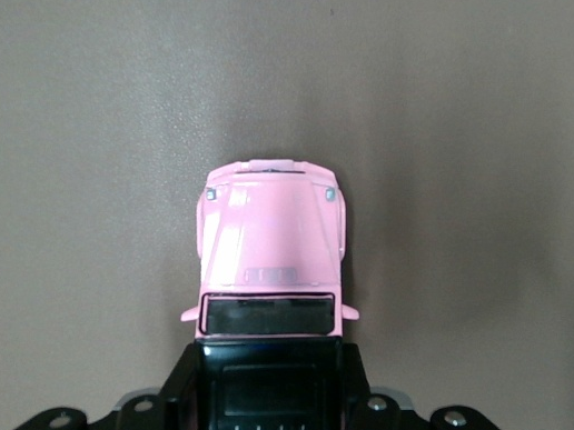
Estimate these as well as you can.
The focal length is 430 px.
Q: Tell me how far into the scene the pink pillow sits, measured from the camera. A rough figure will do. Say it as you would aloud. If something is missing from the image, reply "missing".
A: missing
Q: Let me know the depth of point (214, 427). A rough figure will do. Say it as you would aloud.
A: One hundred twenty-eight millimetres.
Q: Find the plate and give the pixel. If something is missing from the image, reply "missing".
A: missing
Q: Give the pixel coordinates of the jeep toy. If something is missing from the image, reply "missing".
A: (270, 237)
